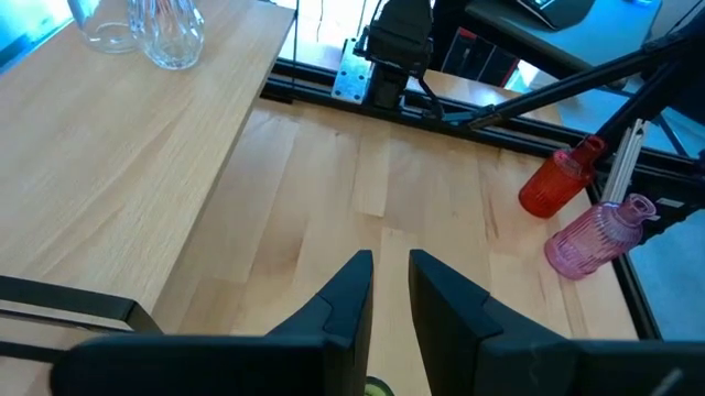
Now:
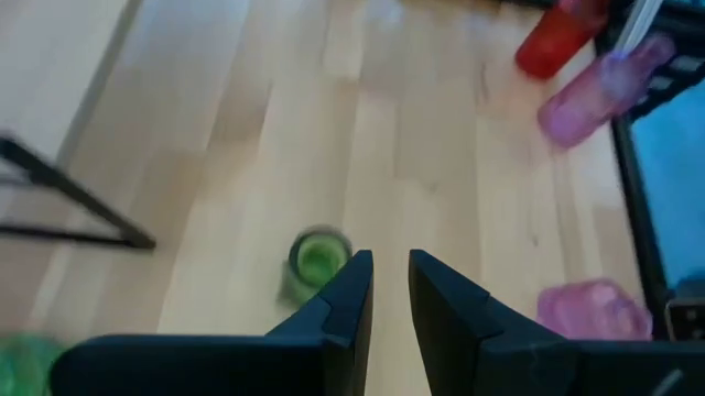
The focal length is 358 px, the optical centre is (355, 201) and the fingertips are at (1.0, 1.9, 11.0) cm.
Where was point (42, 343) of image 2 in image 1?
out of view
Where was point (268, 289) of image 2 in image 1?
out of view
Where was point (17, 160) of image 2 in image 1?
[132, 323]
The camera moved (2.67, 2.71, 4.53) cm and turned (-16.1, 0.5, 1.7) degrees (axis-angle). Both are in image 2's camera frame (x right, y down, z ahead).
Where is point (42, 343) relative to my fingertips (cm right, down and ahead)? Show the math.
In image 1: out of view, so can't triangulate
Depth by eye ≈ 23.7 cm
Right of the camera ≈ -21.0 cm
Down from the camera ≈ 9.5 cm
From the fingertips = (right, down, depth) - fingertips = (-21.0, 9.5, 23.7) - (1.0, 1.9, 11.0) = (-22.0, 7.6, 12.7) cm
Between the fingers? no
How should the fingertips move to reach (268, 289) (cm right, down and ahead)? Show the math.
In image 1: out of view, so can't triangulate
Depth by eye ≈ 30.9 cm
Right of the camera = (x - centre x) × depth / focal length = (268 - 355) × 30.9 / 358 = -7.5 cm
Down from the camera = (y - centre y) × depth / focal length = (289 - 201) × 30.9 / 358 = 7.6 cm
From the fingertips = (right, down, depth) - fingertips = (-7.5, 7.6, 30.9) - (1.0, 1.9, 11.0) = (-8.5, 5.7, 19.9) cm
Between the fingers? no
